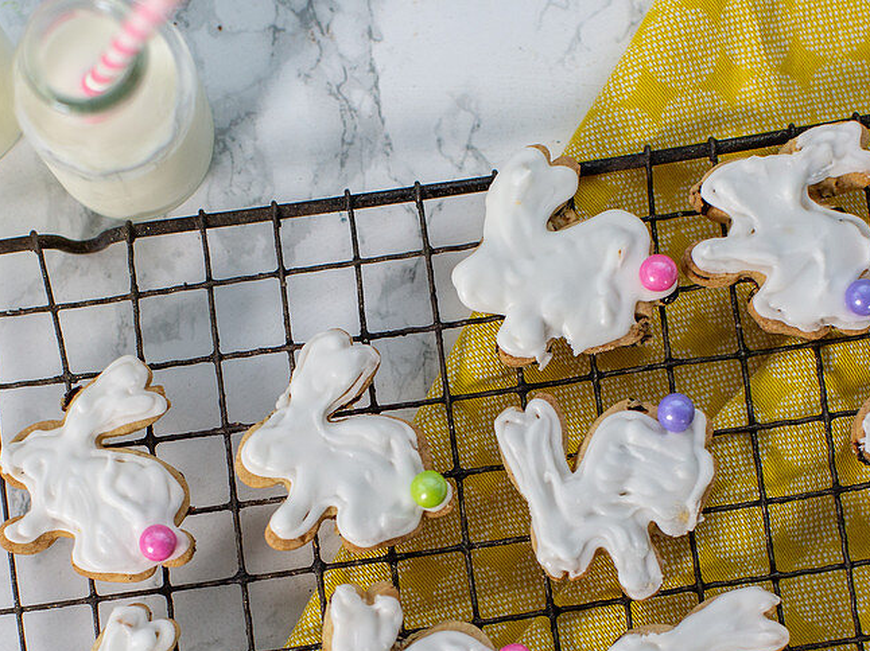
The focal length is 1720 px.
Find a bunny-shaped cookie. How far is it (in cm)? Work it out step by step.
Location: (559, 266)
Endpoints: (485, 199), (640, 338)
Span in pixels = √((640 − 485)² + (338 − 199)²) = 208 px
Actual span ≈ 6.2 cm
Distance = focal length × actual span ÷ span in pixels = 1720 × 6.2 ÷ 208 = 51.3 cm
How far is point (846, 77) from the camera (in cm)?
55.1
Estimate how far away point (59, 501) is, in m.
0.51
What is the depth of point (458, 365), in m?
0.55
